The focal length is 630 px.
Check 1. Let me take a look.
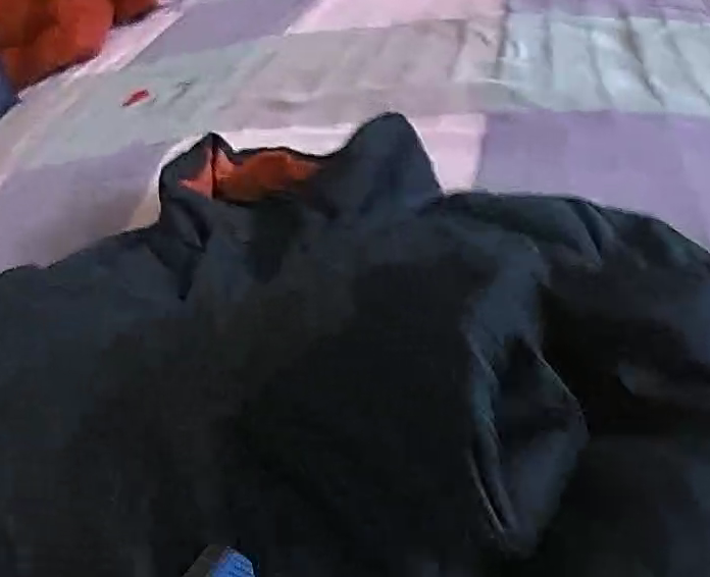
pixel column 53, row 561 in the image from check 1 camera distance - 218 millimetres
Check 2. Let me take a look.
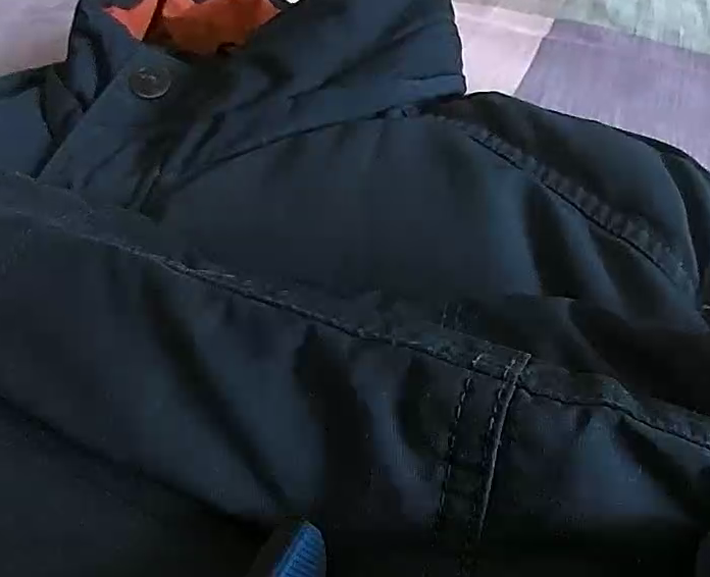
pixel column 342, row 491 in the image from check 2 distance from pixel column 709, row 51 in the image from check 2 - 392 millimetres
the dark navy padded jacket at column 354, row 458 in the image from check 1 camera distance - 207 millimetres
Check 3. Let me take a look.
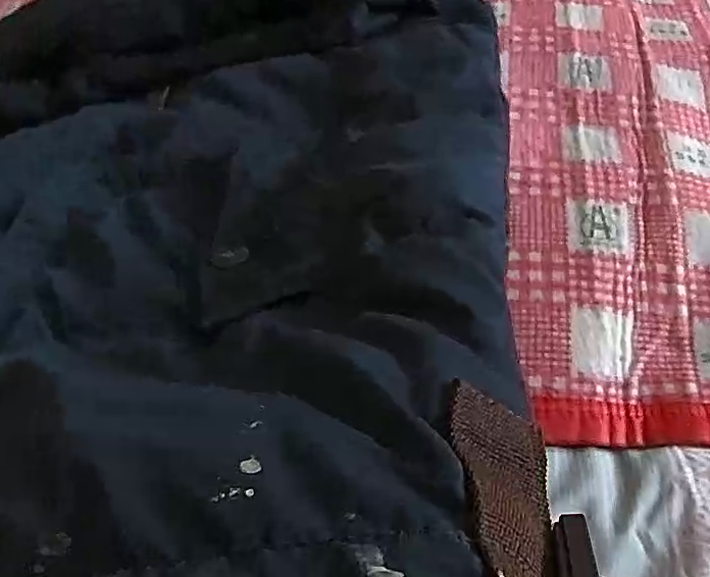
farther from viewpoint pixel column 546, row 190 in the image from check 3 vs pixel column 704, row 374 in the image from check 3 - pixel column 546, row 190 in the image from check 3
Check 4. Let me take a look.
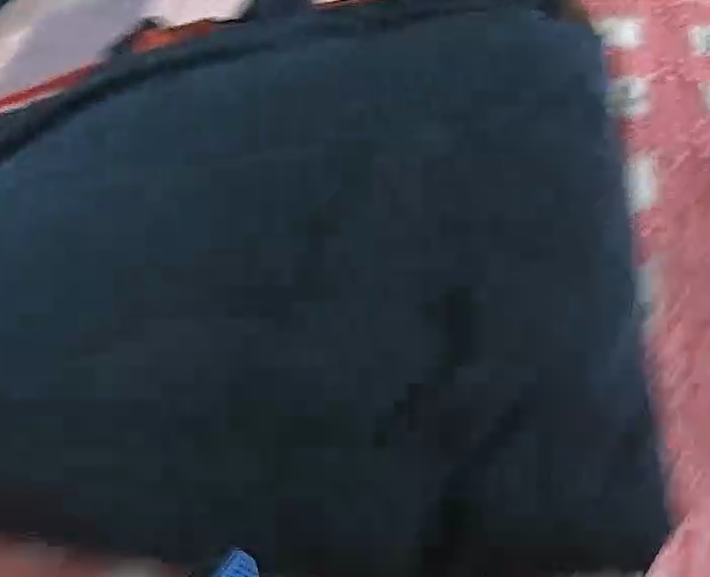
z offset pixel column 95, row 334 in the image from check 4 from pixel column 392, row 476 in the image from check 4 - 74 millimetres
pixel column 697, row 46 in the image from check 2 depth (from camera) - 358 millimetres
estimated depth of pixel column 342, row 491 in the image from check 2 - 111 millimetres
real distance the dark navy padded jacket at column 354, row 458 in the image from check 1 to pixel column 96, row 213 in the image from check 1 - 492 millimetres
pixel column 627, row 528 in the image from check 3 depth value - 282 millimetres
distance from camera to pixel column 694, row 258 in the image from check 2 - 172 millimetres
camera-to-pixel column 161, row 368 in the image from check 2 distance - 120 millimetres
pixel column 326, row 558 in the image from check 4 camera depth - 237 millimetres
